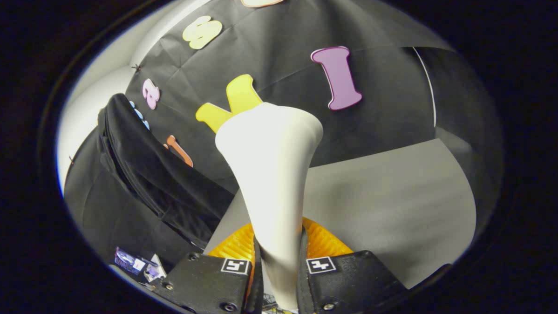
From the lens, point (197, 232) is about 32 cm away.
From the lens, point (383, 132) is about 57 cm away.
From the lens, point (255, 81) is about 52 cm away.
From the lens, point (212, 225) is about 34 cm away.
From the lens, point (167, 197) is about 27 cm away.
